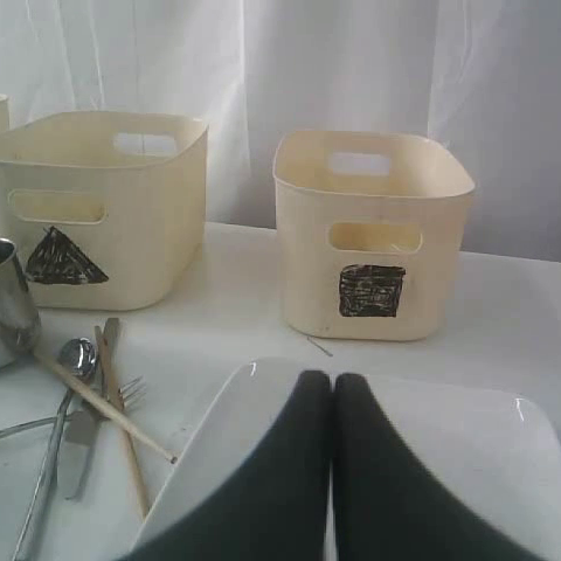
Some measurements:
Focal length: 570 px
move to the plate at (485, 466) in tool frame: right 10.9 cm; down 20.3 cm; forward 22.1 cm
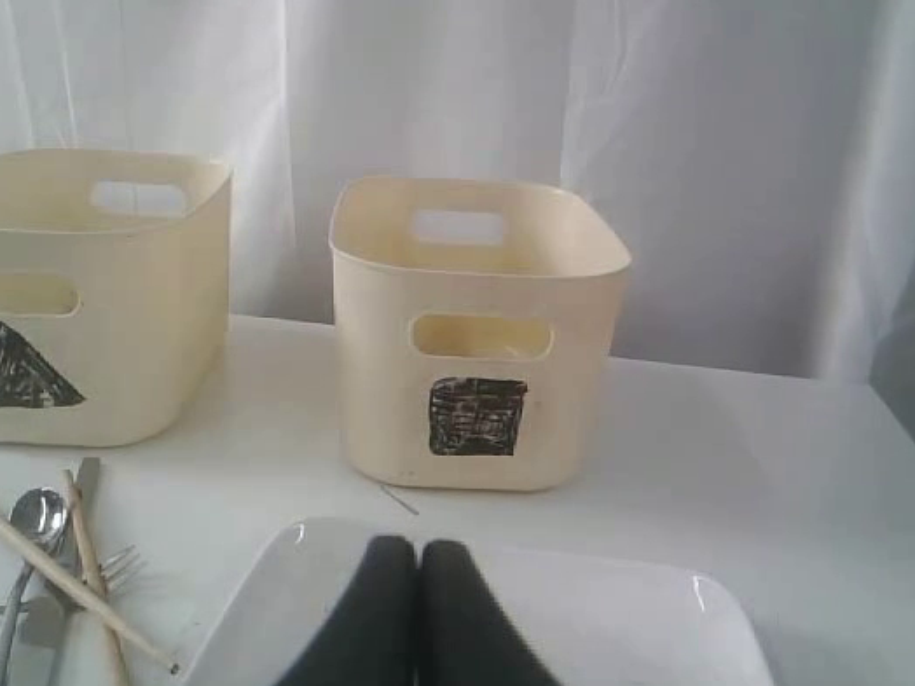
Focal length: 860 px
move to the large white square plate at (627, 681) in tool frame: right 10.0 cm; down 20.3 cm; forward 21.9 cm
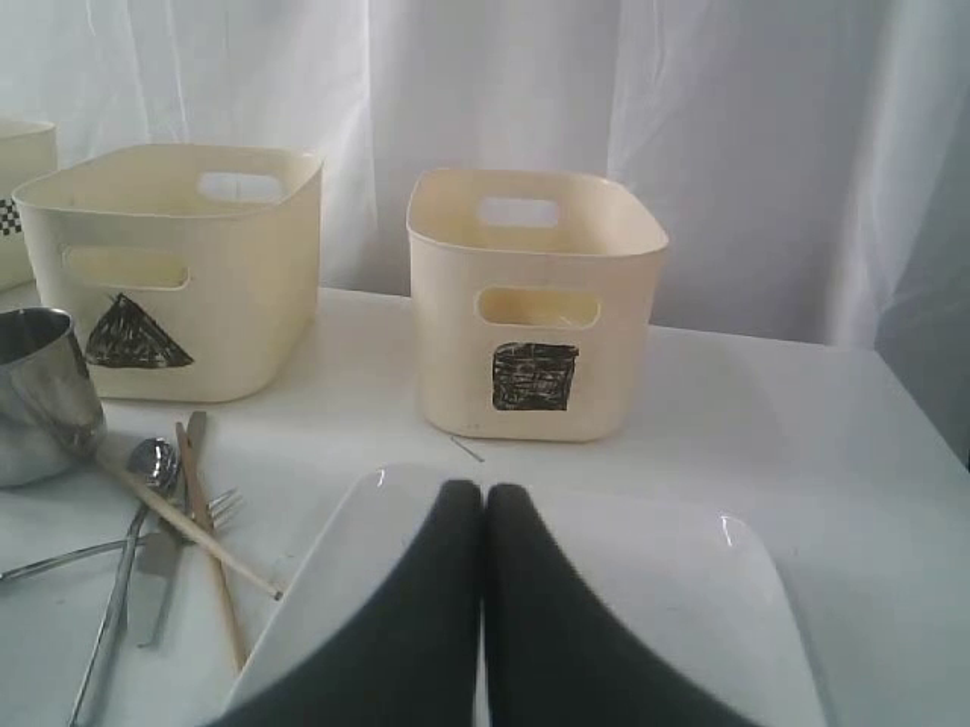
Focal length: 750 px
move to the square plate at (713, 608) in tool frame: right 12.4 cm; down 20.4 cm; forward 21.9 cm
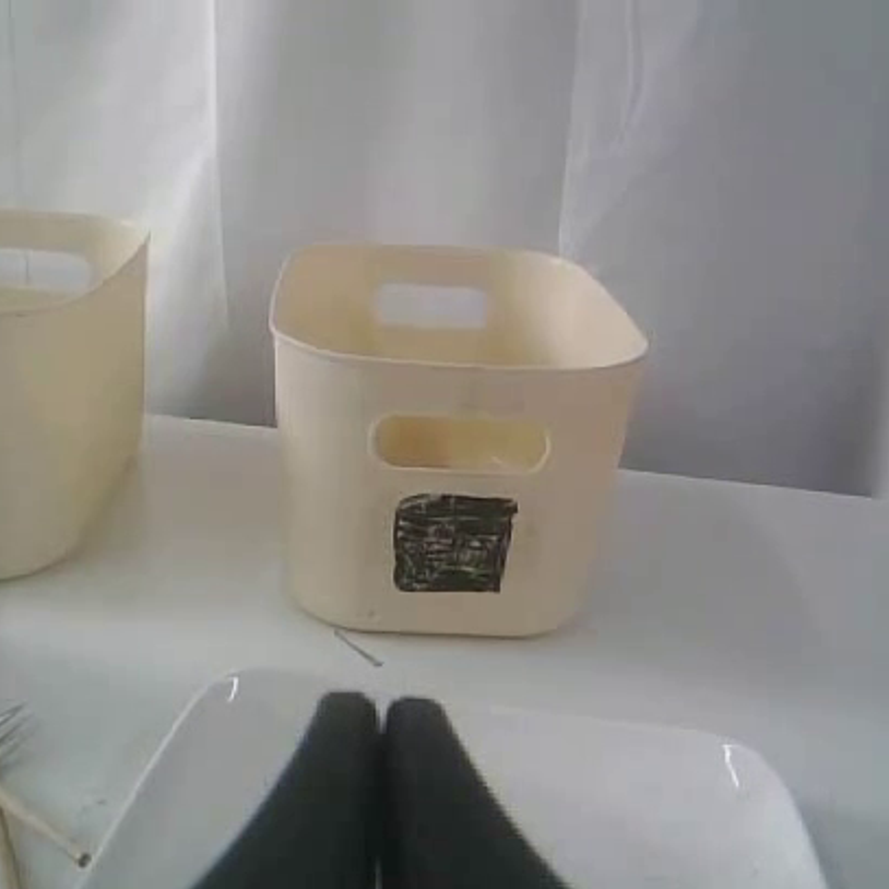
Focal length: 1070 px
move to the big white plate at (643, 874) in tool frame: right 10.0 cm; down 20.3 cm; forward 21.9 cm
